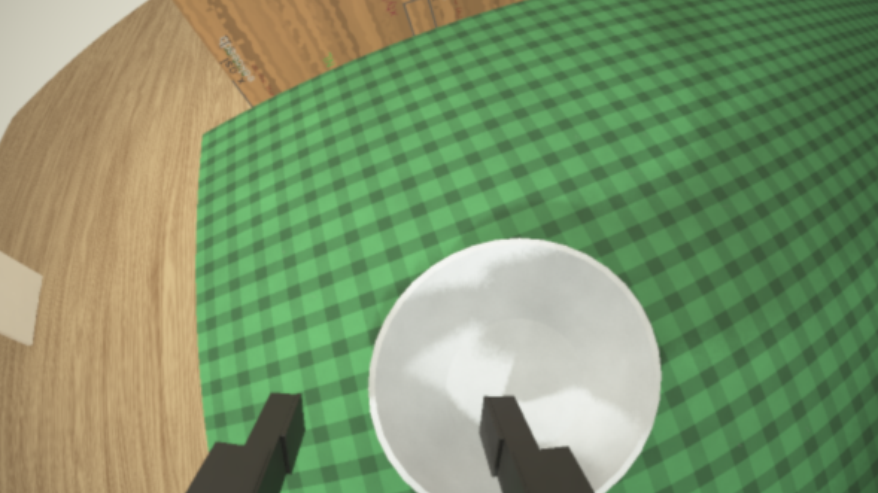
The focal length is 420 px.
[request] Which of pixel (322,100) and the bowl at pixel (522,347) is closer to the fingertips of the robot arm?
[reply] bowl
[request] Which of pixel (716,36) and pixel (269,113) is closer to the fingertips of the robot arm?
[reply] pixel (269,113)
